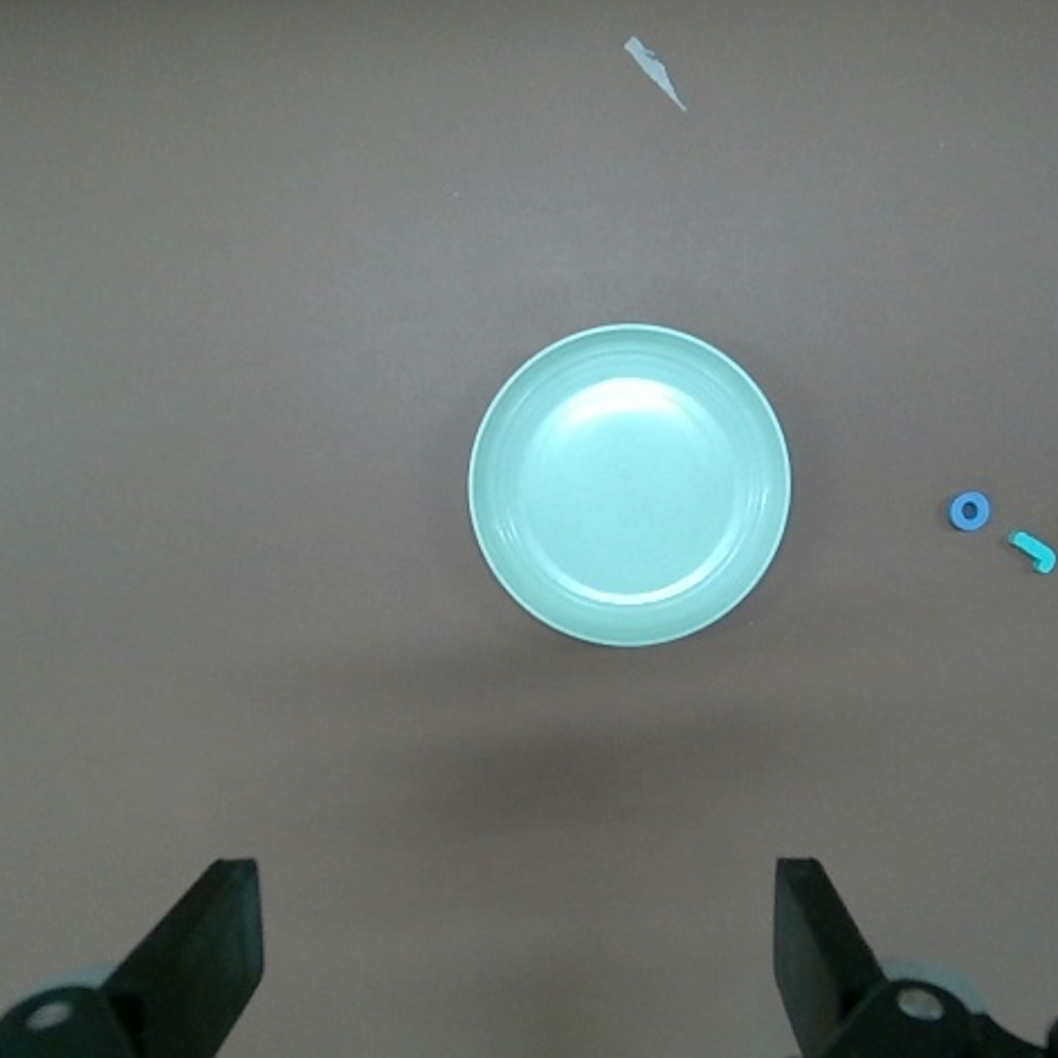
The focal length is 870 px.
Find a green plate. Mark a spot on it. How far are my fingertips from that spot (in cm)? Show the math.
Where the fingertips would meet: at (520, 878), depth ≈ 16.4 cm
Green plate: at (630, 454), depth ≈ 55.3 cm
Forward = object depth - fingertip depth = 55.3 - 16.4 = 38.9 cm
Right of the fingertips ≈ 4.5 cm
Down from the fingertips ≈ -12.2 cm
Total distance = √(forward² + right² + down²) = √(38.9² + 4.5² + (-12.2)²) = 41.0 cm
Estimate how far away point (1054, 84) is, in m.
0.527
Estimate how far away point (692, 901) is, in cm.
59.2
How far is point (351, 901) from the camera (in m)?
0.594
